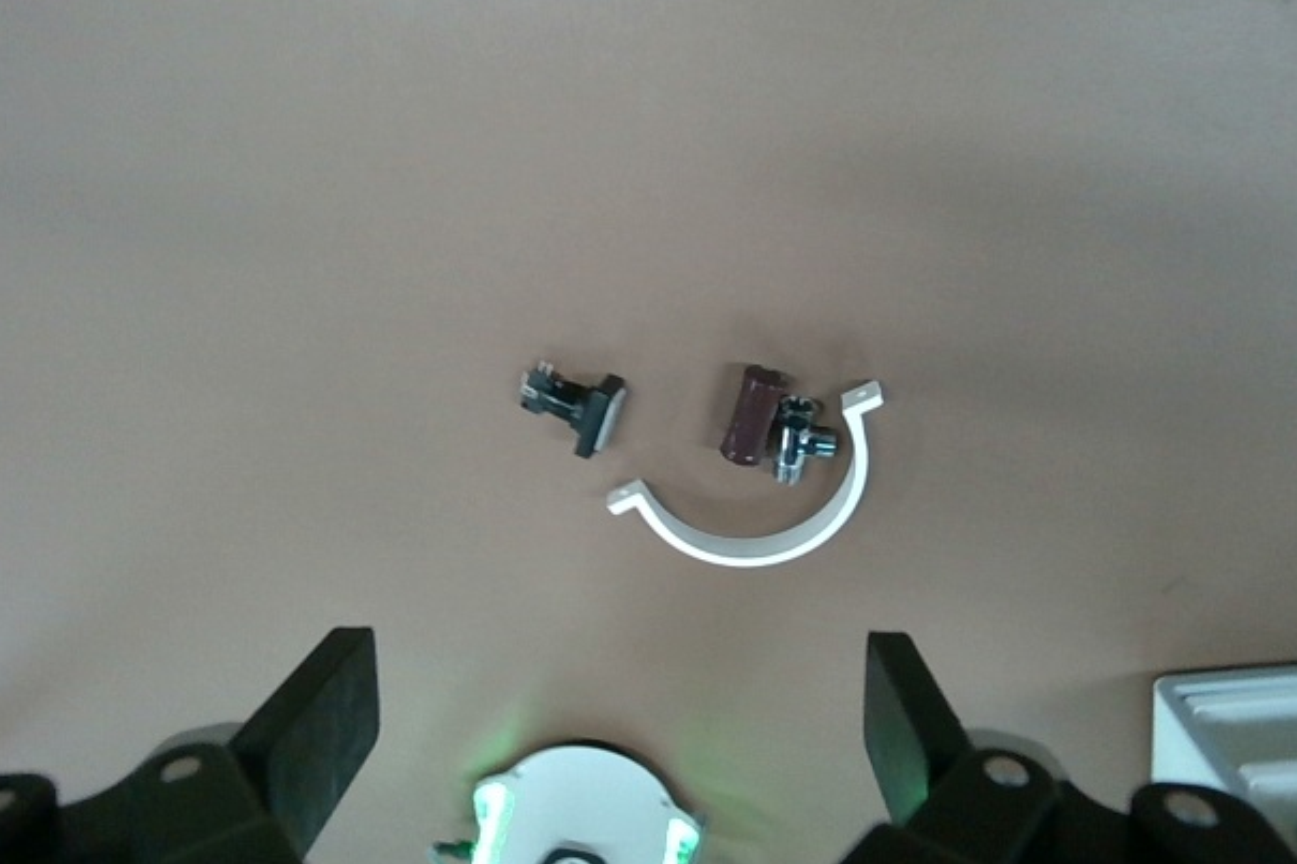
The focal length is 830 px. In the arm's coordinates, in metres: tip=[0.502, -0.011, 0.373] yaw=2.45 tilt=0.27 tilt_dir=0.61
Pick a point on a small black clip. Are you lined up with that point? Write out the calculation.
Small black clip: pixel (582, 406)
Going straight down, the gripper lands at: (700, 255)
Gap right in the picture ≈ -0.076 m
Gap up in the picture ≈ -0.096 m
Picture right, in the arm's axes = (cos(yaw), sin(yaw)) = (cos(2.45), sin(2.45)) = (-0.770, 0.638)
Picture up, in the arm's axes = (-sin(yaw), cos(yaw)) = (-0.638, -0.770)
Move = gap right · picture right + gap up · picture up = -0.076 · (-0.770, 0.638) + (-0.096) · (-0.638, -0.770) = (0.120, 0.025) m
Target = tip + move = (0.502, -0.011) + (0.120, 0.025) = (0.622, 0.014) m
Distance to move = √(0.120² + 0.025²) = 0.123 m
Lined up (within 0.02 m)? 0.123 ≥ 0.02, so no
